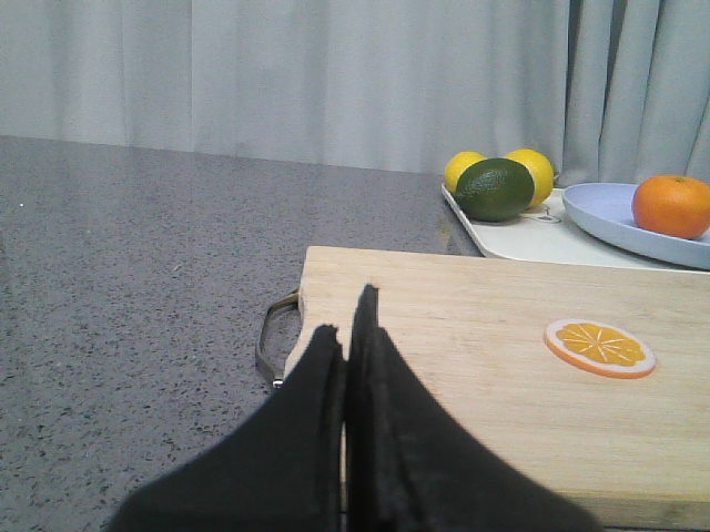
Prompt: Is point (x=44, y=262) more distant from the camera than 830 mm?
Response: No.

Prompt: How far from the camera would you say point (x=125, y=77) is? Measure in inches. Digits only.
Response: 28.3

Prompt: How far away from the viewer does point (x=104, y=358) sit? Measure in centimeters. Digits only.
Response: 28.5

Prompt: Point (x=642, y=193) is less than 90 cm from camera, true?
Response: Yes.

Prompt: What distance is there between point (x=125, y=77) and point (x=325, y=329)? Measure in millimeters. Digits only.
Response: 707

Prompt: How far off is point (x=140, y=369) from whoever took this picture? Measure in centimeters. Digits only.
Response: 27.8

